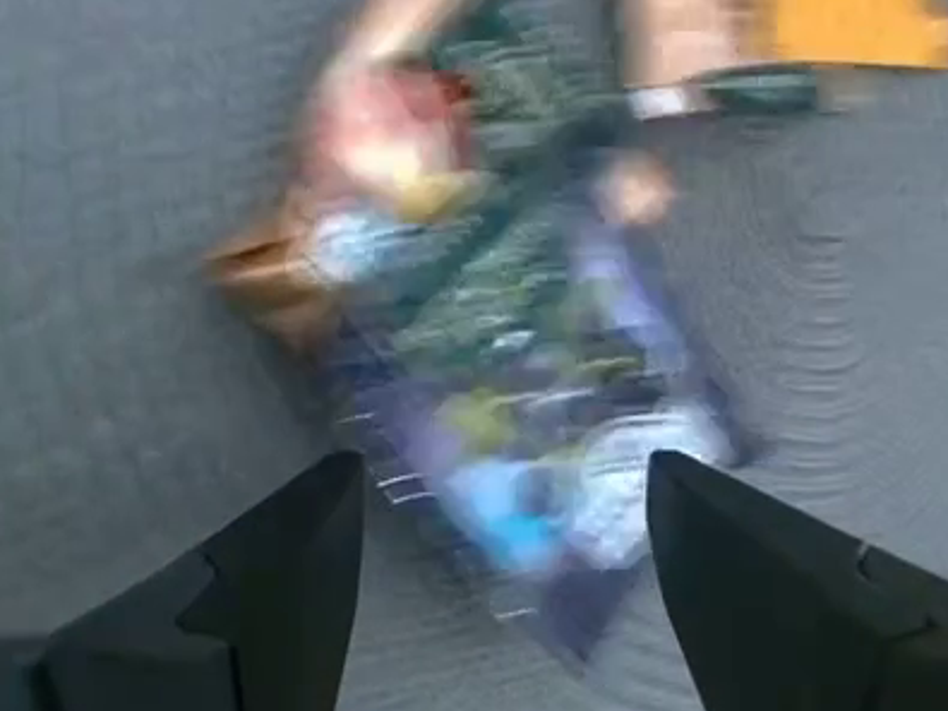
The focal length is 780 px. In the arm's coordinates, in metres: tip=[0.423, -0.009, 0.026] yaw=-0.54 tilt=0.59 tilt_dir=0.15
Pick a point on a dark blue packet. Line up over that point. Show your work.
Dark blue packet: pixel (541, 397)
Spot straight below the gripper: (449, 475)
Gap right in the picture ≈ 0.016 m
Gap up in the picture ≈ 0.012 m
Picture right, in the arm's axes = (cos(yaw), sin(yaw)) = (cos(-0.54), sin(-0.54)) = (0.858, -0.514)
Picture up, in the arm's axes = (-sin(yaw), cos(yaw)) = (0.514, 0.858)
Move = gap right × picture right + gap up × picture up = 0.016 × (0.858, -0.514) + 0.012 × (0.514, 0.858) = (0.020, 0.002) m
Goal = tip + move = (0.423, -0.009) + (0.020, 0.002) = (0.443, -0.007) m
Distance to move = √(0.020² + 0.002²) = 0.02010 m
Already lined up (within 0.02 m)? 0.02010 ≥ 0.02, so no
